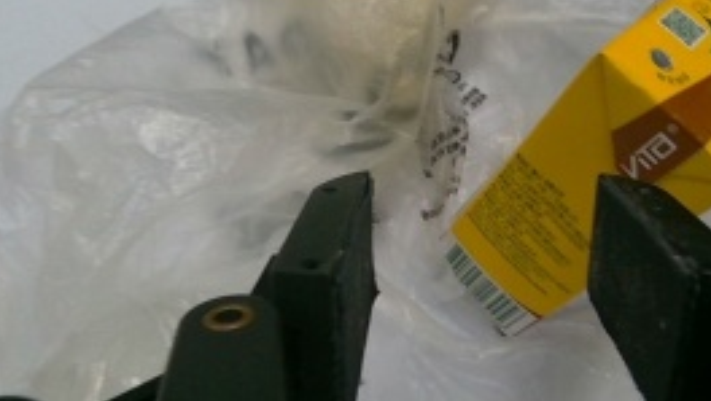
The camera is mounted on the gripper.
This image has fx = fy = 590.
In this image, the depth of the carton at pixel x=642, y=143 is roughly 11.7 cm.
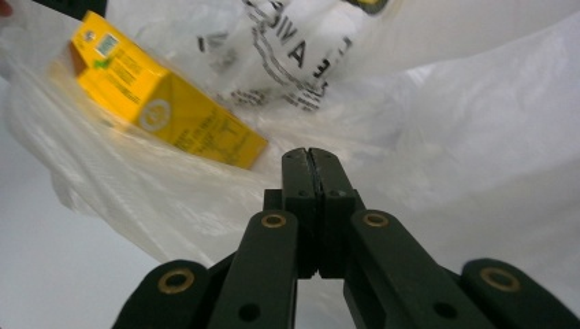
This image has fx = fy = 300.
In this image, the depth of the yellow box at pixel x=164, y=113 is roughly 12.5 cm.
